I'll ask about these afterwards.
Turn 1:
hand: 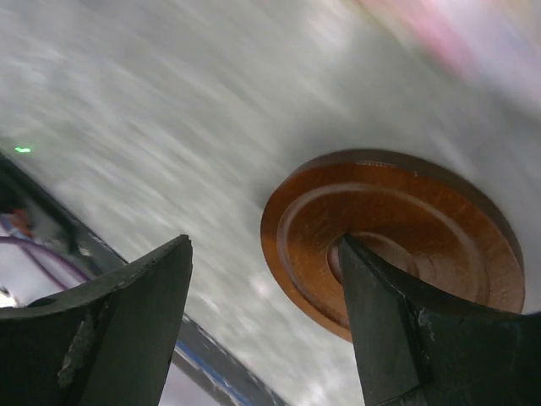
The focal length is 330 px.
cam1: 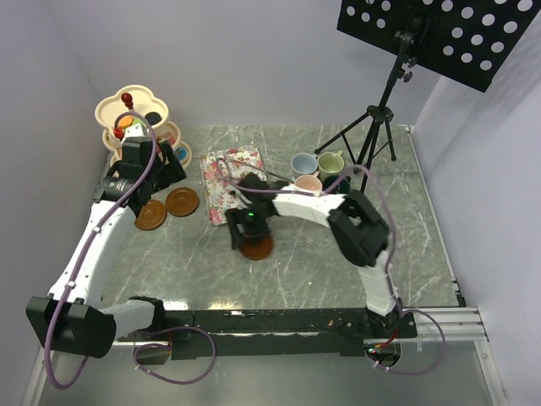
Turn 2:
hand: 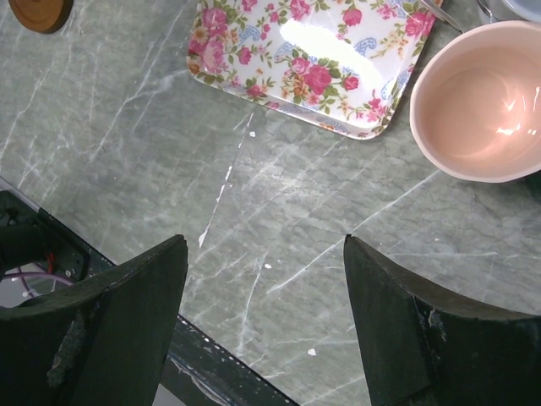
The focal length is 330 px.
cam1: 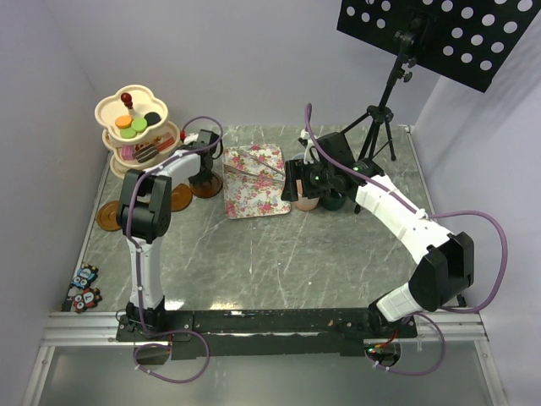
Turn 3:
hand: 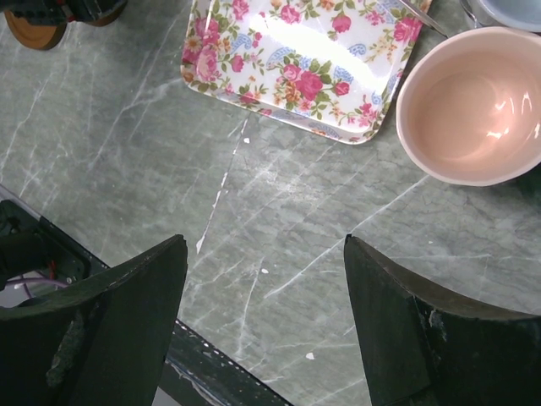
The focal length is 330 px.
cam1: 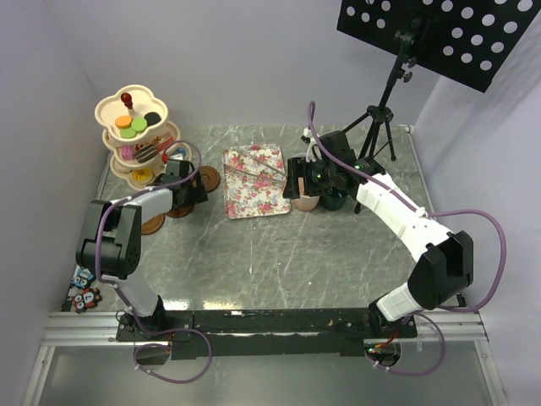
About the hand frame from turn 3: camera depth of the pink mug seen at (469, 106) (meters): 0.259
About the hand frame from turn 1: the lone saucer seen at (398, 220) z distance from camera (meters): 0.127
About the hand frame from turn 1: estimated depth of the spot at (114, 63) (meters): 0.167
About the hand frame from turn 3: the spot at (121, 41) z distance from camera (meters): 0.387
